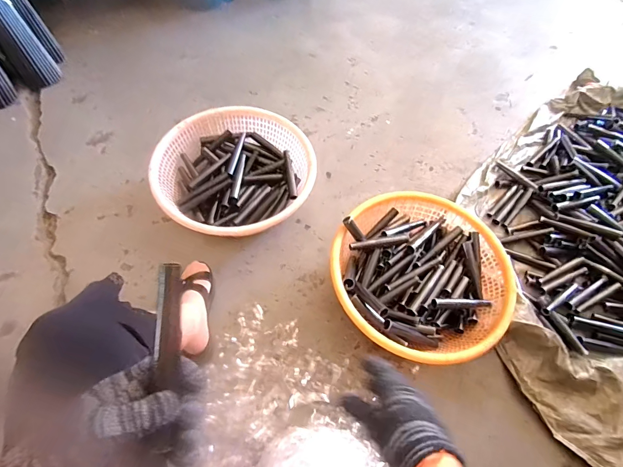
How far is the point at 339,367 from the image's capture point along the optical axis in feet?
2.524

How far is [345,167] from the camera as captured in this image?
3.519 feet

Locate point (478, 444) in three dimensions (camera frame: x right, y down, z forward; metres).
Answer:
(0.347, 0.438, 0.722)

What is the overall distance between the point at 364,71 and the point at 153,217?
2.938 ft

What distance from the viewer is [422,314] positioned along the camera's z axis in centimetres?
77.9

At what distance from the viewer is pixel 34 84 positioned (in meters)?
1.121

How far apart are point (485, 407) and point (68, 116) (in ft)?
4.568

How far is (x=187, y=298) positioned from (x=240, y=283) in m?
0.155

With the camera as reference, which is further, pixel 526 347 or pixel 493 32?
pixel 493 32

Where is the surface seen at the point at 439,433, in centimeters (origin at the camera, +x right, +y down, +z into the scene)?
(12.1, 18.9, 32.9)

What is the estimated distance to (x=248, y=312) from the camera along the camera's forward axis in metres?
0.831

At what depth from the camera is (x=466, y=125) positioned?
119.6 centimetres

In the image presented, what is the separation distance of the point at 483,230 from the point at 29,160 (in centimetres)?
123.8

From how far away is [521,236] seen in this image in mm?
949

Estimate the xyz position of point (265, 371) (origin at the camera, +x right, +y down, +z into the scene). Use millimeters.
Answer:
(-97, 292, 745)

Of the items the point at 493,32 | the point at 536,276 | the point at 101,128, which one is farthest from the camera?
the point at 493,32

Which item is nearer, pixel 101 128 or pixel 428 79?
pixel 101 128

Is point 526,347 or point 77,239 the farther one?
point 77,239

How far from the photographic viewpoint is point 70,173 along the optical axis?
1000 mm

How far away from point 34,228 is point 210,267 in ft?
1.537

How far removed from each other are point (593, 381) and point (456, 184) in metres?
0.583

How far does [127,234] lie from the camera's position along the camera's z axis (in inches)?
36.16

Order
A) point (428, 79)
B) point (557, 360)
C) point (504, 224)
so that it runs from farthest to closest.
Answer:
1. point (428, 79)
2. point (504, 224)
3. point (557, 360)
